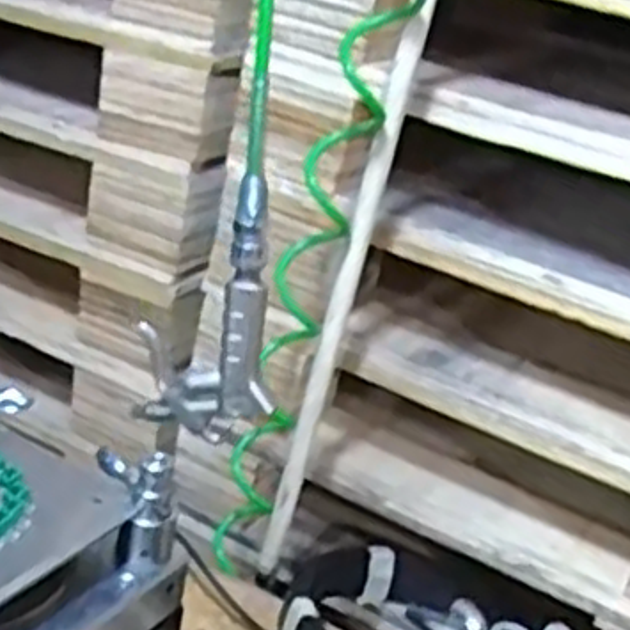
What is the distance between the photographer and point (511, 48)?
1.225 m

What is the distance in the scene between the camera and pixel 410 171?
119.9cm

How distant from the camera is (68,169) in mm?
1215

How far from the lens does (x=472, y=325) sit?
1.265 meters

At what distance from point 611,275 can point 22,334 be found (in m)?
0.697

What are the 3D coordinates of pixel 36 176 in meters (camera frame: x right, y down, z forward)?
(-0.326, -0.162, 1.271)

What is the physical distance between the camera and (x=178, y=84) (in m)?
1.095

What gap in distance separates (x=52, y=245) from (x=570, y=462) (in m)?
0.586

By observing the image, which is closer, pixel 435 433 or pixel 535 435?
pixel 535 435

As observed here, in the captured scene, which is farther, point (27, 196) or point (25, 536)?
point (27, 196)

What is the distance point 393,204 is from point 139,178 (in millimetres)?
272

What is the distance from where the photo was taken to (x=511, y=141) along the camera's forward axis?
0.949 m

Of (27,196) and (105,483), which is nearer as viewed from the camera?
(105,483)

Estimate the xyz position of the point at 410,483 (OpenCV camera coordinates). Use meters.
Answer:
(0.092, 0.163, 1.076)

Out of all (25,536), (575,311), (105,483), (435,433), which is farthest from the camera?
(435,433)

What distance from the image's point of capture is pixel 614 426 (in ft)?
3.196

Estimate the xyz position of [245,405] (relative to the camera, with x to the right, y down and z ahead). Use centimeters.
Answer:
(-4.5, 5.8, 70.7)

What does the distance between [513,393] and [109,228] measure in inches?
17.90

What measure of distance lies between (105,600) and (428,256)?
477 millimetres

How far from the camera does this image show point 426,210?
3.371 ft

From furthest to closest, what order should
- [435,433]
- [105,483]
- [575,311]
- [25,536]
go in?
[435,433]
[575,311]
[105,483]
[25,536]

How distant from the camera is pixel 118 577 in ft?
2.059

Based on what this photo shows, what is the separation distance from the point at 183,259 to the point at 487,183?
0.329 meters
